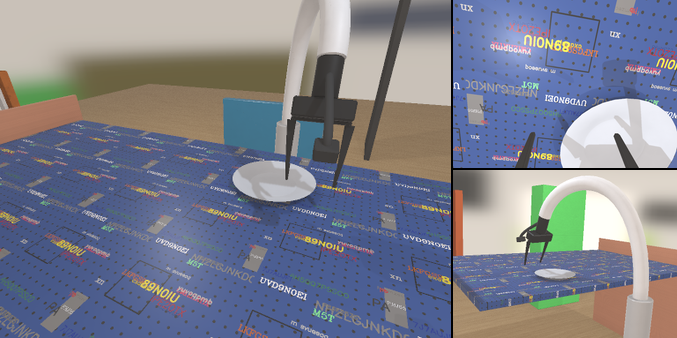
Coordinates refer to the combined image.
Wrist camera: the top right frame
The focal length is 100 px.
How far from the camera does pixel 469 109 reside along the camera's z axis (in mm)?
166

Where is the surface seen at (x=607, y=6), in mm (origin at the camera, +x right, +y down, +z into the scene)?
(56, -103, 135)

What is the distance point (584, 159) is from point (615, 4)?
0.834 feet

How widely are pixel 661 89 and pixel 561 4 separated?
0.658ft

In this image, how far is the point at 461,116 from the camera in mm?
168

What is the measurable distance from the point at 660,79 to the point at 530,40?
208 millimetres

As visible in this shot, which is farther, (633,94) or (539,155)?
(539,155)

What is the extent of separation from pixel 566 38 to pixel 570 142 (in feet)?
0.534

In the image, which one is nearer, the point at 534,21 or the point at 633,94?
the point at 534,21

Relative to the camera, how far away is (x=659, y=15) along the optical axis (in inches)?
5.48

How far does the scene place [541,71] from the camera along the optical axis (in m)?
0.154

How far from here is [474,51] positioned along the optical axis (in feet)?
0.474

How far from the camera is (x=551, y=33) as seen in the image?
14.1 centimetres

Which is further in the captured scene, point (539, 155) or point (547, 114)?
point (539, 155)

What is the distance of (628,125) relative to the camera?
17.5 centimetres

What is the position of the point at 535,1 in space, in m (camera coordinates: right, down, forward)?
(-0.037, -0.106, 0.132)

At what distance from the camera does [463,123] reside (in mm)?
172
